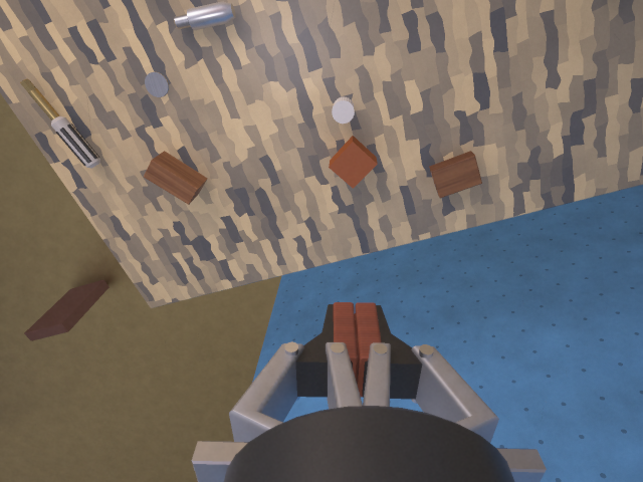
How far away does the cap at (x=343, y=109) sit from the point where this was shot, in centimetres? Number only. 33.6
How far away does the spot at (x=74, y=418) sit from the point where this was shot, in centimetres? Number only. 215.4
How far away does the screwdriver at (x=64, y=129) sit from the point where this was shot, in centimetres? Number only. 36.6
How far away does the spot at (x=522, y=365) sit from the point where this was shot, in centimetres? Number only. 56.4
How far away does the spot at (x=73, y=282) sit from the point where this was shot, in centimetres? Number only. 166.6
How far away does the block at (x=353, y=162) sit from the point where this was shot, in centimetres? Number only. 35.4
